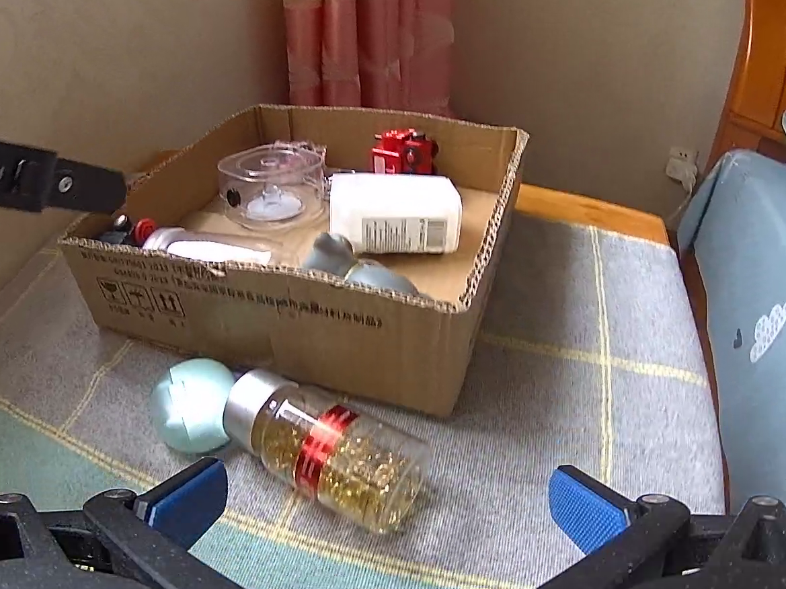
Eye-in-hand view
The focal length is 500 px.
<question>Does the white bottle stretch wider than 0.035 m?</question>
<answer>yes</answer>
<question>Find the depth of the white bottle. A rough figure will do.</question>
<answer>It's roughly 0.30 m from the lens.</answer>
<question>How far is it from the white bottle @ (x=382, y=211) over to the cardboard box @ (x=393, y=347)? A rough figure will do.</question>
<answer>roughly 0.11 m</answer>
